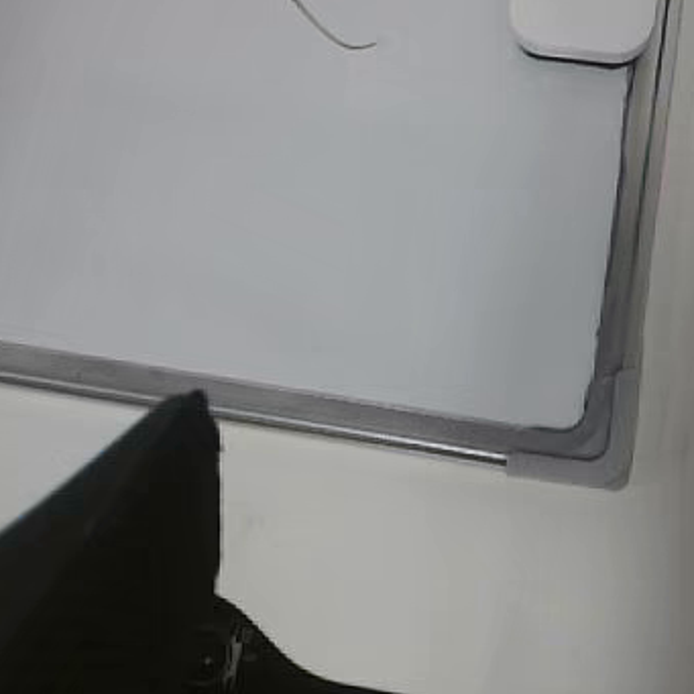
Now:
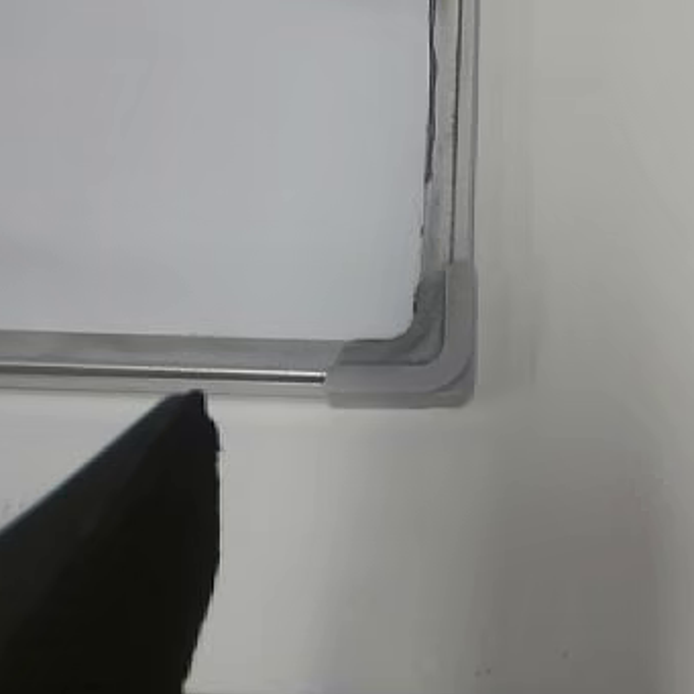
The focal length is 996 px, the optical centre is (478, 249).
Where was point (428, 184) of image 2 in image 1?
[607, 288]
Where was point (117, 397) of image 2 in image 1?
[337, 448]
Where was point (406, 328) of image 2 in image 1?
[576, 421]
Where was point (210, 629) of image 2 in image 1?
[404, 650]
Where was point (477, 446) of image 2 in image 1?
[627, 529]
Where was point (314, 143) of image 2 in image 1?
[510, 236]
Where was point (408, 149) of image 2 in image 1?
[591, 251]
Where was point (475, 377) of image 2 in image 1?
[631, 468]
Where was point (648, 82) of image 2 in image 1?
out of view
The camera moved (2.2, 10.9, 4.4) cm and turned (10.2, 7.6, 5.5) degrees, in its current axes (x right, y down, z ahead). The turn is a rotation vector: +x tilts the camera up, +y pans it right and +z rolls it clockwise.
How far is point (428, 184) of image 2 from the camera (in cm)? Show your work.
Same point in image 1: (607, 288)
Lens distortion: small
Corrected for the turn = (607, 288) rotated by (-10.2, -7.6, -5.5) degrees = (487, 461)
Parallax in y = 461 − 184 = 277 px
Pixels from centre = 461 − 249 = 212 px
Depth = (focal length × move down − pixels from centre × move ahead) / parallax = (996 × 10.9 − 212 × 4.4) / 277 = (10856.4 − 932.8) / 277 = 9923.6 / 277 = 35.8 cm
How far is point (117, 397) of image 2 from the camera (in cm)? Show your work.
Same point in image 1: (337, 448)
Lens distortion: small
Corrected for the turn = (337, 448) rotated by (-10.2, -7.6, -5.5) degrees = (217, 671)
Parallax in y = 671 − 397 = 274 px
Pixels from centre = 671 − 249 = 422 px
Depth = (focal length × move down − pixels from centre × move ahead) / parallax = (996 × 10.9 − 422 × 4.4) / 274 = (10856.4 − 1856.8) / 274 = 8999.6 / 274 = 32.8 cm
